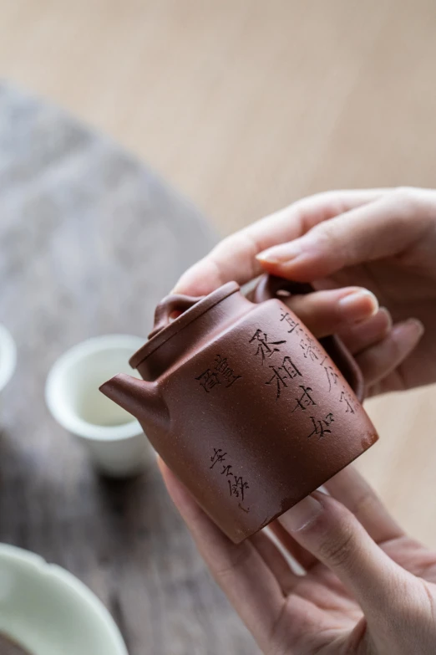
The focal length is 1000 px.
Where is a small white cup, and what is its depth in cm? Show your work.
Location: (95, 408)
Endpoints: (80, 343), (120, 477)
Span in the image = sqrt((120 - 80)^2 + (477 - 343)^2) = 140 px
True span ≈ 6.2 cm
Depth = focal length * true span / span in the image = 1000 * 6.2 / 140 = 44.3 cm
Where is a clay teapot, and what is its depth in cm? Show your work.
Location: (245, 401)
Endpoints: (158, 306), (323, 482)
Span in the image = sqrt((323 - 158)^2 + (482 - 306)^2) = 241 px
True span ≈ 8.8 cm
Depth = focal length * true span / span in the image = 1000 * 8.8 / 241 = 36.5 cm
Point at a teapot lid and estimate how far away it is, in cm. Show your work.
Location: (181, 320)
Endpoints: (129, 360), (235, 282)
Span in the image = sqrt((235 - 129)^2 + (360 - 282)^2) = 132 px
True span ≈ 4.9 cm
Depth = focal length * true span / span in the image = 1000 * 4.9 / 132 = 37.1 cm
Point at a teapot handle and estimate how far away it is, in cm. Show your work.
Location: (327, 343)
Endpoints: (264, 276), (364, 395)
Span in the image = sqrt((364 - 264)^2 + (395 - 276)^2) = 155 px
True span ≈ 6.4 cm
Depth = focal length * true span / span in the image = 1000 * 6.4 / 155 = 41.3 cm
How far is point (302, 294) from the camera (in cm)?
43.1
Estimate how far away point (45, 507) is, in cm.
43.1
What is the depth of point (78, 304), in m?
0.498
